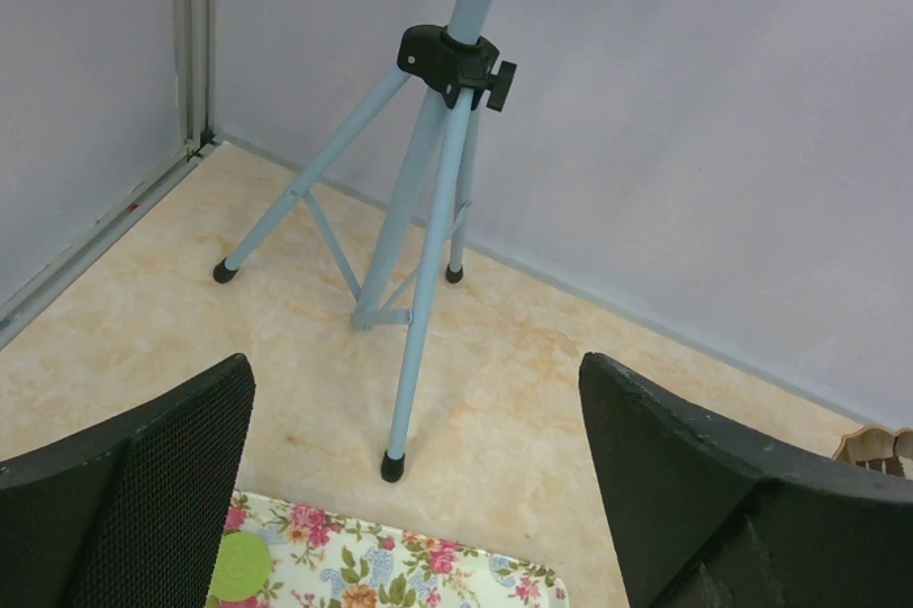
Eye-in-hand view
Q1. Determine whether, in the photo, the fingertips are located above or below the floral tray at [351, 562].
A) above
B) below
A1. A

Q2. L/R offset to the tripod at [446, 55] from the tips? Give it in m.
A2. 0.017 metres to the right

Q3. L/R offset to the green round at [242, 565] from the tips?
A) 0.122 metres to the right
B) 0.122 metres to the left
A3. B

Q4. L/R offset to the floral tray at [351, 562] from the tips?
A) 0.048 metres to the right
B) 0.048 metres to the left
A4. B

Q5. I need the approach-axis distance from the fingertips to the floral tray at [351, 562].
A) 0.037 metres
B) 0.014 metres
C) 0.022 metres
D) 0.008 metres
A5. A

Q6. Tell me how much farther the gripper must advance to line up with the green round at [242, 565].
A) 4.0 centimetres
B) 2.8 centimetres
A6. B

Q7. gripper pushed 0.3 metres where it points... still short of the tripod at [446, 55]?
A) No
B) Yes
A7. A

